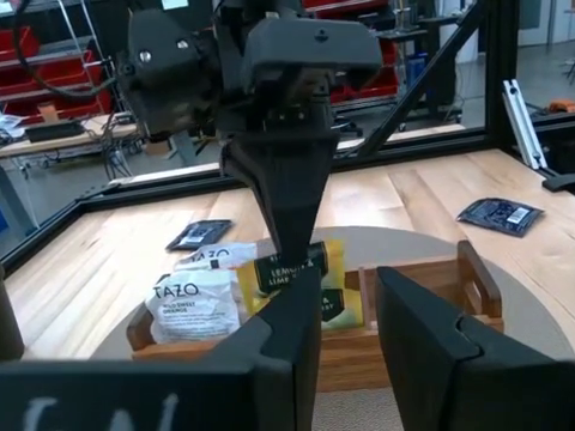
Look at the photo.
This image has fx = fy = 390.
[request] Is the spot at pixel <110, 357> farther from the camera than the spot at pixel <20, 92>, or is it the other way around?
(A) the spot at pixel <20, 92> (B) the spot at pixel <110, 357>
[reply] A
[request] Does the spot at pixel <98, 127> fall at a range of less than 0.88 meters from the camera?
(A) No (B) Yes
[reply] A
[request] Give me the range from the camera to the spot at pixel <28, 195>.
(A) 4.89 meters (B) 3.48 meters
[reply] B
